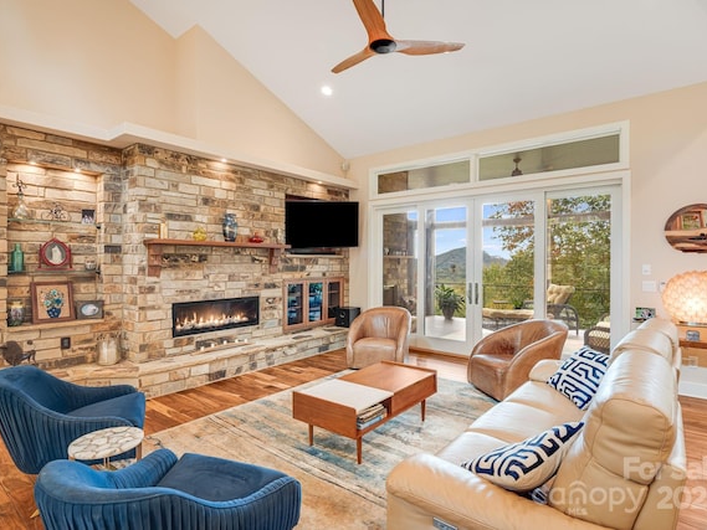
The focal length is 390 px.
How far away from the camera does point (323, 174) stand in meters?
6.13

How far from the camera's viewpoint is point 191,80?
190 inches

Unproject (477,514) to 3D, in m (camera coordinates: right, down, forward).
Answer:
(0.42, 0.85, 1.33)

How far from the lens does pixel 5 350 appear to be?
3679mm

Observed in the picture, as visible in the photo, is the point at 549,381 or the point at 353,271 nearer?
the point at 549,381

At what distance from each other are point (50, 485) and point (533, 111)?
5.48m

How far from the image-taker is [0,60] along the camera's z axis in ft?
12.1

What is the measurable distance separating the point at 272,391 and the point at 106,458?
2350 mm

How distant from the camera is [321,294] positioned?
649 centimetres

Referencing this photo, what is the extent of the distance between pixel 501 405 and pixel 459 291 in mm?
3223

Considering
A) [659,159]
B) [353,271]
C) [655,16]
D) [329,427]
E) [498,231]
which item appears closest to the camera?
[329,427]

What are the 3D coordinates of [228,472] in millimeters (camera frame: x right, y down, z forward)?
(-564, 933, 1772)

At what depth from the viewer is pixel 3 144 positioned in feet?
12.0

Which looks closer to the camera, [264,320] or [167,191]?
[167,191]

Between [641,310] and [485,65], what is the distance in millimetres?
3181

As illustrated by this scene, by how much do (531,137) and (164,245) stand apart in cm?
465

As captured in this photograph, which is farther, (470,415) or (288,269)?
(288,269)

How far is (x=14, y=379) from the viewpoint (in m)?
2.35

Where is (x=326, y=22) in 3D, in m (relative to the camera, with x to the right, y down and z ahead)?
(-0.30, -2.68, 4.35)

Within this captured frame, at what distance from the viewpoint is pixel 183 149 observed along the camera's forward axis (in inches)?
175

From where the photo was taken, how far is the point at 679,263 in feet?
13.4

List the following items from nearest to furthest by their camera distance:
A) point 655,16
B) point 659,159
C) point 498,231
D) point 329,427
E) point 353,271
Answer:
point 329,427 < point 655,16 < point 659,159 < point 498,231 < point 353,271

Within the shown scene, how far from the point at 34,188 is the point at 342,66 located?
3.33 metres
